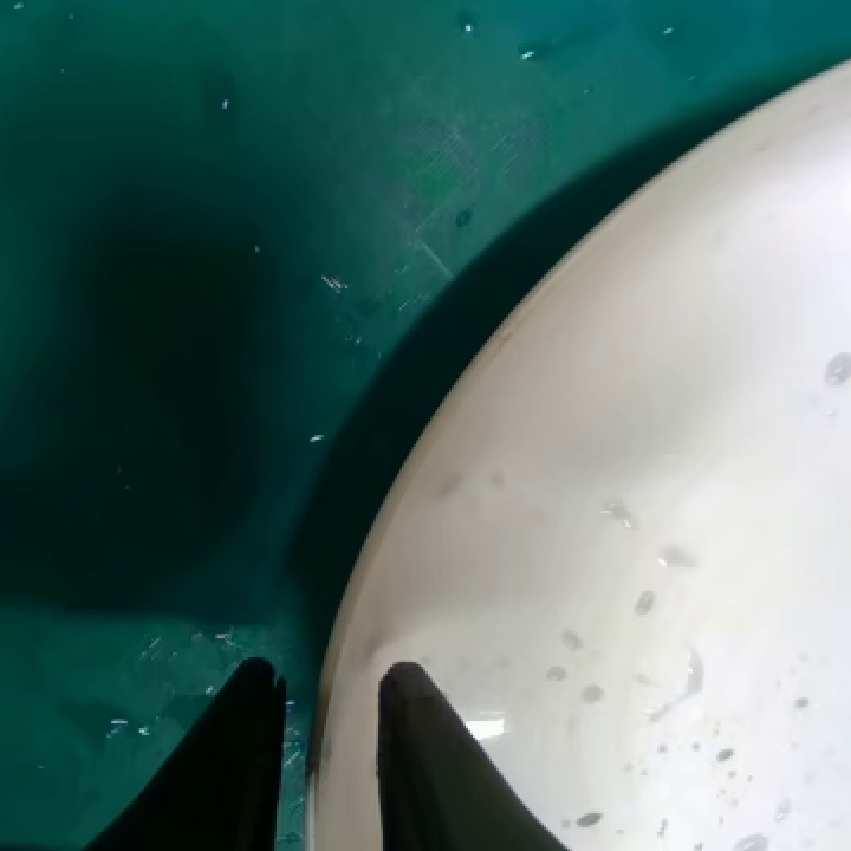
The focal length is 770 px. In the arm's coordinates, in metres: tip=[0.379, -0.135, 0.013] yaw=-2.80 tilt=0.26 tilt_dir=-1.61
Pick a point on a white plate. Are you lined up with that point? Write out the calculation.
White plate: at (783, 369)
Going straight down, the gripper lands at: (314, 646)
Error right in the image ≈ 0.065 m
Error up in the image ≈ 0.039 m
Image right, in the arm's axes = (cos(yaw), sin(yaw)) = (cos(-2.80), sin(-2.80)) = (-0.942, -0.335)
Image up, in the arm's axes = (-sin(yaw), cos(yaw)) = (0.335, -0.942)
Move = error right × image right + error up × image up = 0.065 × (-0.942, -0.335) + 0.039 × (0.335, -0.942) = (-0.048, -0.059) m
New position = tip + move = (0.379, -0.135) + (-0.048, -0.059) = (0.331, -0.194) m
Length of the move = √((-0.048)² + (-0.059)²) = 0.076 m
Lined up (within 0.02 m)? 0.076 ≥ 0.02, so no
